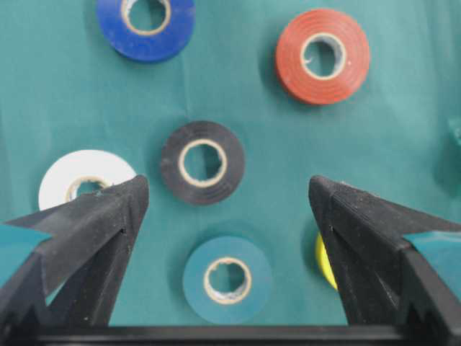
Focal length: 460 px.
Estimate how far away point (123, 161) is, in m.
0.364
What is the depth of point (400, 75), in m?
0.391
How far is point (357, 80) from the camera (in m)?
0.370
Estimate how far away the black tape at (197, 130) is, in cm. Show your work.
Real size ~ 6.7 cm
Opposite edges: (160, 162), (244, 162)
Apparent size = 244 - 160 = 84 px
Depth = focal length * real size / apparent size = 460 * 6.7 / 84 = 36.7 cm
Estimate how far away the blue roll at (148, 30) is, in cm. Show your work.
Real size ~ 7.0 cm
Opposite edges: (102, 30), (192, 30)
Apparent size = 192 - 102 = 90 px
Depth = focal length * real size / apparent size = 460 * 7.0 / 90 = 35.8 cm
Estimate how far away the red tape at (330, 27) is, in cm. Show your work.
Real size ~ 7.6 cm
Opposite edges: (276, 57), (369, 57)
Apparent size = 369 - 276 = 93 px
Depth = focal length * real size / apparent size = 460 * 7.6 / 93 = 37.6 cm
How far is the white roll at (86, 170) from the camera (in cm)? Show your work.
Real size ~ 6.7 cm
Opposite edges: (40, 187), (121, 159)
Apparent size = sqrt((121 - 40)**2 + (187 - 159)**2) = 86 px
Depth = focal length * real size / apparent size = 460 * 6.7 / 86 = 35.8 cm
